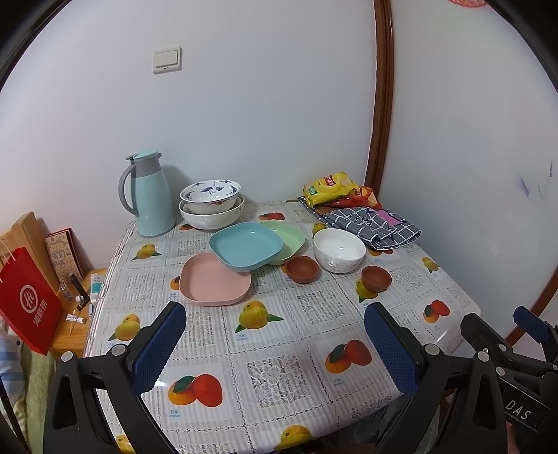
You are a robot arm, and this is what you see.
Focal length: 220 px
The brown cup at (302, 268) sits 18.1 inches from the camera.
The difference in camera distance, the white bowl at (339, 250) minus the pink plate at (215, 283), is 3.3 inches.
The range from the camera to the table at (279, 377) is 10.6 inches.
distance from the blue plate at (246, 246) to the table at (279, 377) is roughly 11.3 inches
